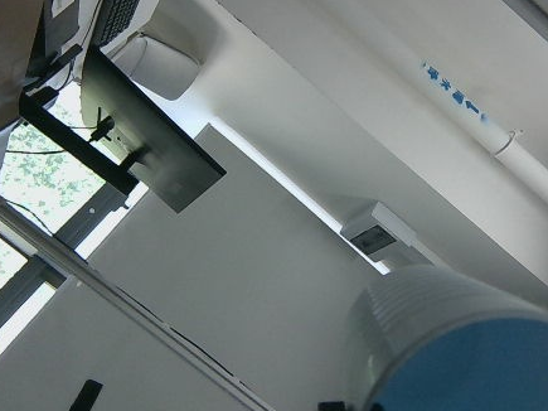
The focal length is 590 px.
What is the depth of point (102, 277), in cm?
130.6
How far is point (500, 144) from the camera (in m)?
2.596
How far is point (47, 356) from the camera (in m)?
2.228
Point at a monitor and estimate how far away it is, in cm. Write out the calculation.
Position in the image: (149, 144)
Endpoints: (82, 80), (201, 194)
Apparent size = √((201 - 82)² + (194 - 80)²) = 165 px
Real size ≈ 31.1 cm
Distance from the camera = focal length · real size / apparent size = 590 · 31.1 / 165 = 111.2 cm
